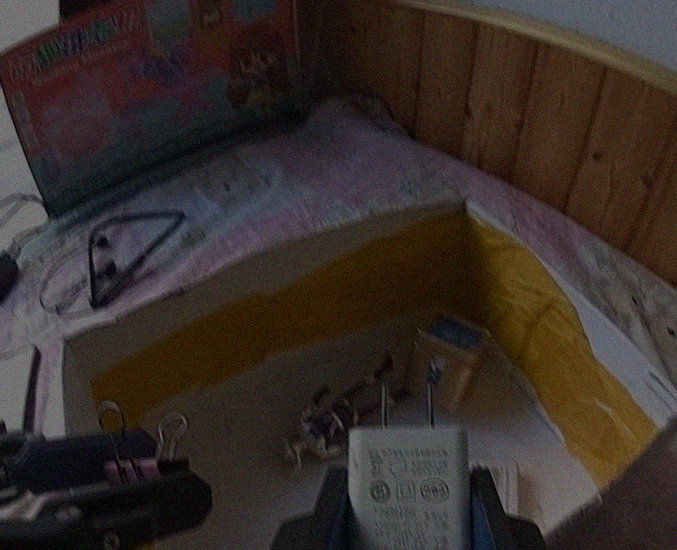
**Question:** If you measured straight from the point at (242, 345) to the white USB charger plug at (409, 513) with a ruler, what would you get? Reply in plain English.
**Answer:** Best guess: 8.8 in.

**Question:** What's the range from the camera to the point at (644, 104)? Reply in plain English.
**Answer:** Approximately 14.8 in.

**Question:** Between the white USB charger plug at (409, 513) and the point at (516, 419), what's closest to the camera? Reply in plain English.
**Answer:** The white USB charger plug at (409, 513), it seems.

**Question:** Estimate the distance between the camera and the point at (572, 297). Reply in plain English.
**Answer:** It's roughly 9.9 in from the lens.

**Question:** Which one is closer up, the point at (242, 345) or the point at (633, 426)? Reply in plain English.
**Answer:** I'd say the point at (633, 426).

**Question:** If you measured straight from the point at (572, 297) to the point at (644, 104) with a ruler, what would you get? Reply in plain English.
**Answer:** It's about 11.4 in.

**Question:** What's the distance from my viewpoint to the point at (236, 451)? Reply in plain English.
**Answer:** About 11.5 in from the camera.

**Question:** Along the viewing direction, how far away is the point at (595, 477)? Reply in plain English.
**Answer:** Approximately 10.0 in.

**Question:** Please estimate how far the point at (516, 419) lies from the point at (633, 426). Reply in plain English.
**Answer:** Approximately 4.0 in.

